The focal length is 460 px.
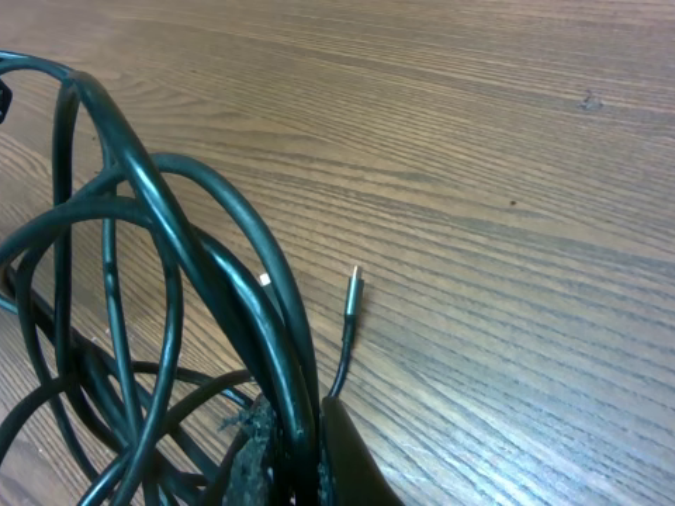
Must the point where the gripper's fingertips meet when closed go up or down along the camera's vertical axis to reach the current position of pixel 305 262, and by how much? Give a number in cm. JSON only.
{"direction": "up", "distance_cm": 2.8}

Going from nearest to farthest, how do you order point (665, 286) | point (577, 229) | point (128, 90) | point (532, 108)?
point (665, 286), point (577, 229), point (532, 108), point (128, 90)

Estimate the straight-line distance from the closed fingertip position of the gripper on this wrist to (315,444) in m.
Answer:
0.016

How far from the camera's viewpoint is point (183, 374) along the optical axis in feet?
0.892

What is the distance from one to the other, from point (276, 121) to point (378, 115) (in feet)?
0.285

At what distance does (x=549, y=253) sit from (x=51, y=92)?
1.759 feet

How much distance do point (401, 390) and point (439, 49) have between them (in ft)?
0.910

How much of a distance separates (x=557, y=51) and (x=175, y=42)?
0.379 metres

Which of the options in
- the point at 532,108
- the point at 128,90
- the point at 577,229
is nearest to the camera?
the point at 577,229

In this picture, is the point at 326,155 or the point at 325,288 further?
the point at 326,155

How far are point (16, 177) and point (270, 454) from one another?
48.2 cm

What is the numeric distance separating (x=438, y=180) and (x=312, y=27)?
23.2cm

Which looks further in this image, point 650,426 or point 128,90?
point 128,90

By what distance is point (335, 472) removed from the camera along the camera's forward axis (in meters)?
0.062

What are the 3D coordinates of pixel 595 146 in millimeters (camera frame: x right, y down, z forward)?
(161, -67, 293)

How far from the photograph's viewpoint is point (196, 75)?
0.443 meters

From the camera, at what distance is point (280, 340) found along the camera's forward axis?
8.5 cm

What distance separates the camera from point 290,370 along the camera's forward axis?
8.4 centimetres

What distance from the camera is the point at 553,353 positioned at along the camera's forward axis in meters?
0.235

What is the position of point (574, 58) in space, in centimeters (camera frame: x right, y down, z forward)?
(17.1, -14.1, 33.6)

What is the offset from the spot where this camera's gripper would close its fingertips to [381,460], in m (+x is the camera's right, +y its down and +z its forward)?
(0.027, 0.068, 0.131)

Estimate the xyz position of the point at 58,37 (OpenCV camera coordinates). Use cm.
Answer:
(-36.7, -28.3, 57.2)

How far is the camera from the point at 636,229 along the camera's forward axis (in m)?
0.259

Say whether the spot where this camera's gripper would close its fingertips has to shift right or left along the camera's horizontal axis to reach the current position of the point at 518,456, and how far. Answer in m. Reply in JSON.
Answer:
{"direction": "right", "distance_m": 0.089}

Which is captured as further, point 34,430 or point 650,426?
point 34,430

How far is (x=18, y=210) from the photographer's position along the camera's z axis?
0.400 meters

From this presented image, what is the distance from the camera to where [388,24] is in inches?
16.15
